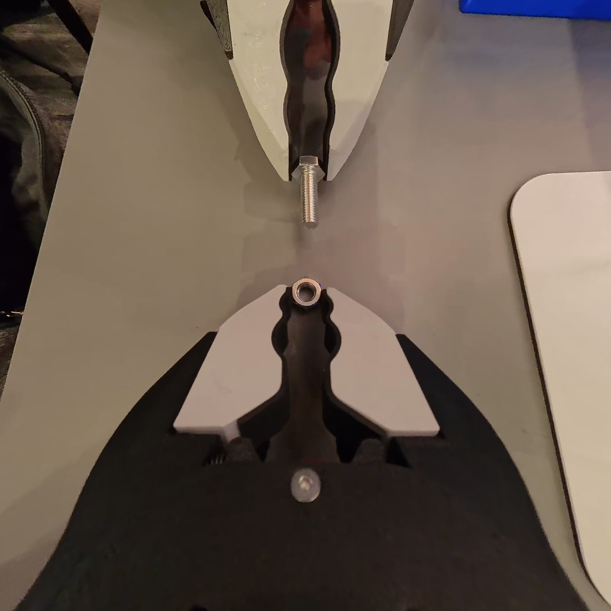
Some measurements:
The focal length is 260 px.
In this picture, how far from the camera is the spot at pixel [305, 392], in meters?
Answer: 0.138 meters
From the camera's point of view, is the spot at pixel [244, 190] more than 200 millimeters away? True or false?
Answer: false
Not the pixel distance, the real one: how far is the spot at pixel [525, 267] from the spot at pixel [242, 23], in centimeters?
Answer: 18.4 centimeters
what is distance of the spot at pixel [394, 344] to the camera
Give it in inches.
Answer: 3.6 inches
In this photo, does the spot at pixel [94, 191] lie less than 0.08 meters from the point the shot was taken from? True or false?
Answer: false
